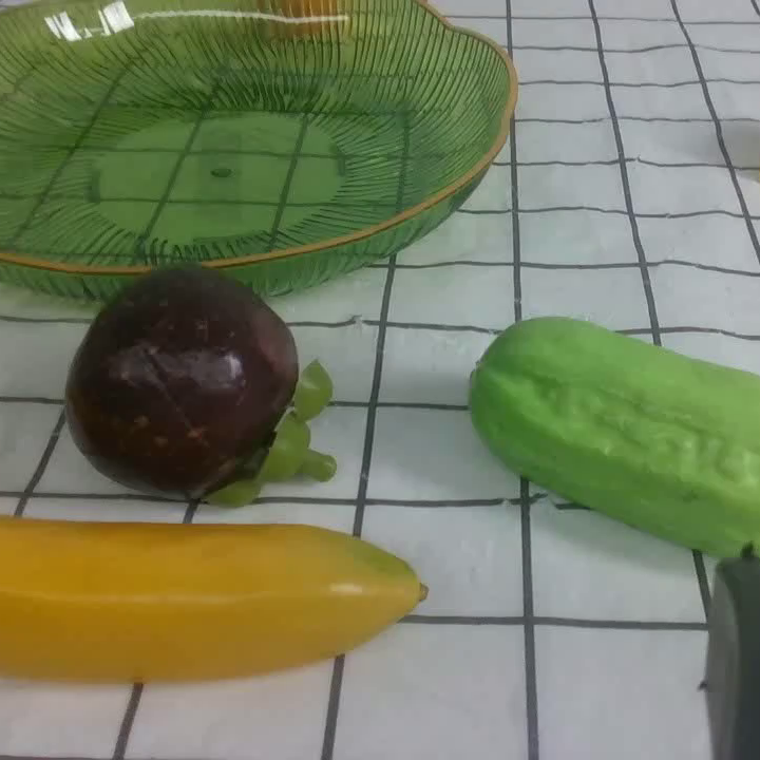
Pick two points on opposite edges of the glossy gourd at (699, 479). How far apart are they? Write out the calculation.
Real span ≈ 5.0 cm
Opposite edges: (677, 544), (738, 369)
Apparent span = √((738 - 677)² + (544 - 369)²) = 185 px
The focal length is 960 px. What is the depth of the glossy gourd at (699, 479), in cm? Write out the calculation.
Depth = focal length · real span / apparent span = 960 · 5.0 / 185 = 25.9 cm
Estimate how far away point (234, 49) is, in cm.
45.6
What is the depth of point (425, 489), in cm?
28.4
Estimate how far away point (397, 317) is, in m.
0.34
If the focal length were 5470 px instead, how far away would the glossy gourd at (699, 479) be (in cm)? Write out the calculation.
Depth = focal length · real span / apparent span = 5470 · 5.0 / 185 = 147.8 cm
